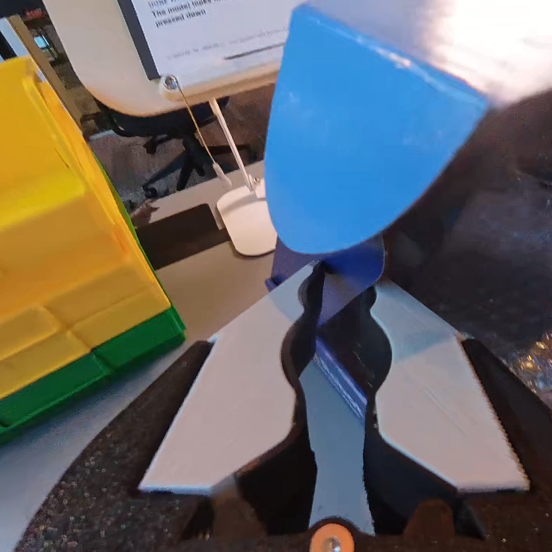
**Question:** Is it more than 10 centimeters from the camera to pixel (112, 488)?
Options: No | Yes
**Answer:** No

**Question:** Figure out whether pixel (50, 100) or pixel (54, 311) is nearer the camera.
Options: pixel (54, 311) | pixel (50, 100)
**Answer:** pixel (54, 311)

**Question:** What distance separates pixel (540, 215) from the camera?
Options: 10.9 centimeters | 5.4 centimeters | 21.9 centimeters
**Answer:** 21.9 centimeters

**Question:** Which has the larger distance to the camera, pixel (419, 17) or pixel (318, 514)?
Options: pixel (318, 514) | pixel (419, 17)
**Answer:** pixel (318, 514)

**Question:** Camera-to-pixel (258, 158) range?
Options: 78.5 centimeters | 44.6 centimeters | 243.3 centimeters | 138.2 centimeters
**Answer:** 243.3 centimeters

**Question:** what is distance between pixel (540, 215) and pixel (54, 311)
Options: 31.8 centimeters | 67.1 centimeters
**Answer:** 31.8 centimeters

**Question:** how far is it pixel (258, 158) to pixel (50, 100)
Options: 217.0 centimeters | 107.0 centimeters
**Answer:** 217.0 centimeters

